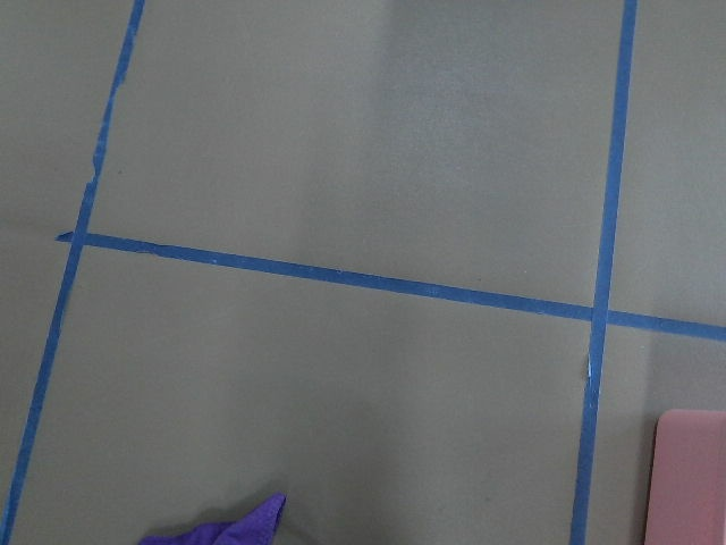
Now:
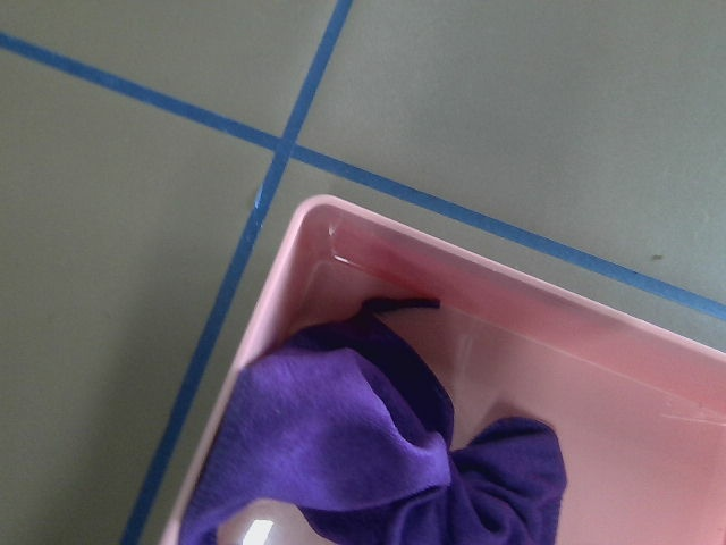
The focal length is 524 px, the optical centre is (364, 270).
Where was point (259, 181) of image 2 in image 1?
[585, 351]
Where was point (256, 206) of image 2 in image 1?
[590, 374]
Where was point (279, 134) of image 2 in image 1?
[591, 304]
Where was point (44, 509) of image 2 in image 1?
out of view
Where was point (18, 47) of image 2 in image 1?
[350, 276]
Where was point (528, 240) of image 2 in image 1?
out of view
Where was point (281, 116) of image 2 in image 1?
[588, 287]
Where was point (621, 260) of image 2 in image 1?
out of view
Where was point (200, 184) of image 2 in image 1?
[534, 365]
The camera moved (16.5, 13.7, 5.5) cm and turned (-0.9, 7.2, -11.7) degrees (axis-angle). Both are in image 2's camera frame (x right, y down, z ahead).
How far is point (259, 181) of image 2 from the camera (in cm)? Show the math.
Match in image 1: (585, 351)
Lens distortion: small
With the camera's turn undone = (585, 351) rotated by (0.9, -7.2, 11.7) degrees = (492, 374)
Shift in x = 492 − 259 = 233 px
Pixels from centre = 492 − 364 = 128 px
Depth = (focal length × move right − pixels from centre × move ahead) / shift = (524 × 16.5 − 128 × 5.5) / 233 = (8646 − 704) / 233 = 7942 / 233 = 34.1 cm
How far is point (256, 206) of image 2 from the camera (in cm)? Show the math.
Match in image 1: (590, 374)
Lens distortion: small
With the camera's turn undone = (590, 374) rotated by (0.9, -7.2, 11.7) degrees = (492, 397)
Shift in x = 492 − 256 = 236 px
Pixels from centre = 492 − 364 = 128 px
Depth = (focal length × move right − pixels from centre × move ahead) / shift = (524 × 16.5 − 128 × 5.5) / 236 = (8646 − 704) / 236 = 7942 / 236 = 33.7 cm
